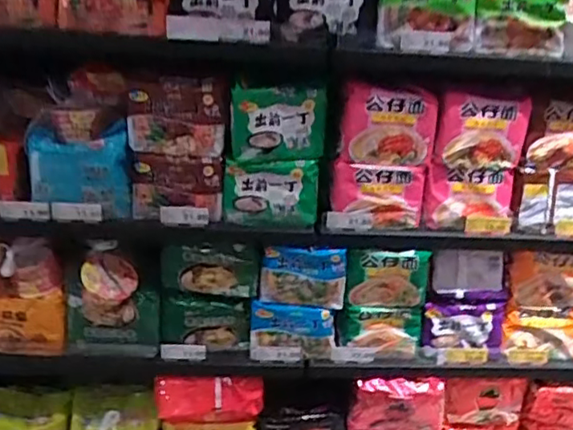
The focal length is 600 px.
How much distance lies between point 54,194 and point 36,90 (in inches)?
8.24

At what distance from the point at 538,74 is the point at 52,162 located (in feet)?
3.004

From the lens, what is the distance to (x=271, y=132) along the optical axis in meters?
1.087

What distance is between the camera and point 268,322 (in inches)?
47.30

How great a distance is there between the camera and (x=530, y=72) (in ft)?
3.626

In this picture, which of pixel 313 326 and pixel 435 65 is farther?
pixel 313 326

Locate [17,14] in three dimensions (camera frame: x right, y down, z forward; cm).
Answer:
(-47.5, -35.3, 105.4)

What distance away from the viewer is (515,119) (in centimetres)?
110.5

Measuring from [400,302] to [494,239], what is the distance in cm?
22.5

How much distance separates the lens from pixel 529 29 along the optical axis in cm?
104.1

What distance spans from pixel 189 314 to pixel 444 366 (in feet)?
1.795

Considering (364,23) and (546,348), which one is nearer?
(364,23)

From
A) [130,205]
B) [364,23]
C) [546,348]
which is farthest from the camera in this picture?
[546,348]

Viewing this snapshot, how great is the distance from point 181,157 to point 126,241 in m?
0.194

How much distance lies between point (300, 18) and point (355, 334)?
63.0 cm

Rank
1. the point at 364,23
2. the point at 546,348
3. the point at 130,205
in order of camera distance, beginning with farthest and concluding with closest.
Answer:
the point at 546,348
the point at 130,205
the point at 364,23

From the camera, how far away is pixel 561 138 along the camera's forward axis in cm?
112.5

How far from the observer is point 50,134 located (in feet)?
3.672

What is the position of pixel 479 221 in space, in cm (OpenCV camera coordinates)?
(37.4, 1.3, 115.8)

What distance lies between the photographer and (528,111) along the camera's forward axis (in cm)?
110.9

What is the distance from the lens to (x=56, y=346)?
3.937ft

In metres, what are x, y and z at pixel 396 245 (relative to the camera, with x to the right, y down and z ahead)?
(0.214, 0.058, 1.156)
